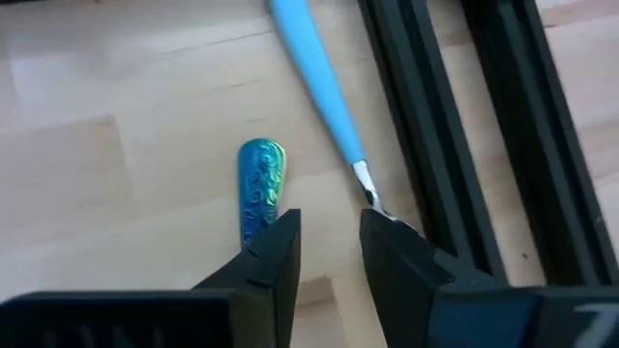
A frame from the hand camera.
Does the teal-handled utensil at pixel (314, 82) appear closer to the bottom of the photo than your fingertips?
No.

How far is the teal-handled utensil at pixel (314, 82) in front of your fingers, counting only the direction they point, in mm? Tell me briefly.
Around 54 mm forward.

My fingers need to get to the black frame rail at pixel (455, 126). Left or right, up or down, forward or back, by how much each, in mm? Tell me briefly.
Go 55 mm right, 26 mm up and 45 mm forward.

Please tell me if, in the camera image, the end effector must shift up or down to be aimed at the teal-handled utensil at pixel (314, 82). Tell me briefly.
Up, in the image.

